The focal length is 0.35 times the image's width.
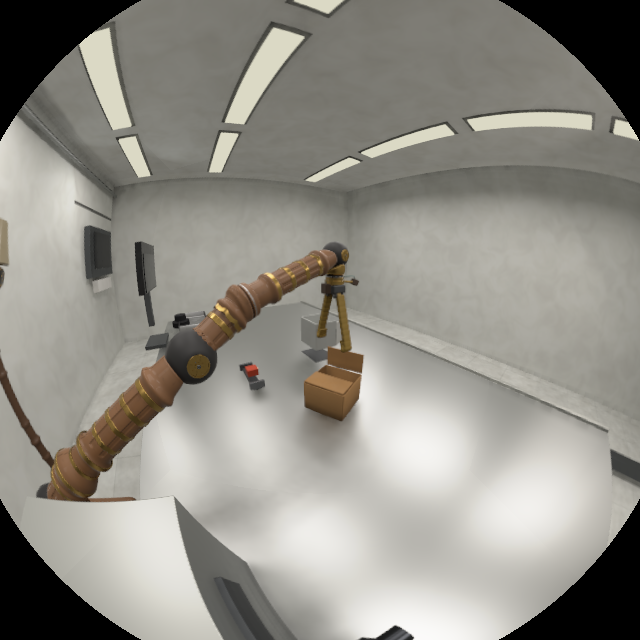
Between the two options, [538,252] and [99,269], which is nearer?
[538,252]

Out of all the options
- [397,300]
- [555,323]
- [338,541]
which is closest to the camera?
[338,541]

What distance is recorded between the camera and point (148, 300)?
133.2cm

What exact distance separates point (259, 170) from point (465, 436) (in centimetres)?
476.8

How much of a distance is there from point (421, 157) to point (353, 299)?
3.951 meters

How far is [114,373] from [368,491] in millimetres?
3724

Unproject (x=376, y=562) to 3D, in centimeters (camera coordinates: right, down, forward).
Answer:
(13.1, 56.3, 27.5)

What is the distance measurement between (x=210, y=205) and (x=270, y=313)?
3.126m

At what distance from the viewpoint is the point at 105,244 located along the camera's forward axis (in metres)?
2.260

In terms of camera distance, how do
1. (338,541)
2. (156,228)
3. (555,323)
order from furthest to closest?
(156,228)
(555,323)
(338,541)

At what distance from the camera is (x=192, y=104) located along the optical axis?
47.39 inches

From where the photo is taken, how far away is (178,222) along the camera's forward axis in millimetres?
3432

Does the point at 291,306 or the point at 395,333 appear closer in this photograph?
the point at 291,306

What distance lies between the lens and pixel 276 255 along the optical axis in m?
4.775

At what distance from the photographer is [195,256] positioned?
3823 millimetres

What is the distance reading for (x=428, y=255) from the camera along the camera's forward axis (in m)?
3.775

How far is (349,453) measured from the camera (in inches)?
25.42

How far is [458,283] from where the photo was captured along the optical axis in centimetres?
334.8

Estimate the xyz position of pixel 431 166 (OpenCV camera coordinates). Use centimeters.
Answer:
(195.6, -269.3, 287.3)

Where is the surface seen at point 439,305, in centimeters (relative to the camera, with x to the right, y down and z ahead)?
(226.4, -27.5, 376.3)

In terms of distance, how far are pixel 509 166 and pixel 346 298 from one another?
5113mm

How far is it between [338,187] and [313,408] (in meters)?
5.414
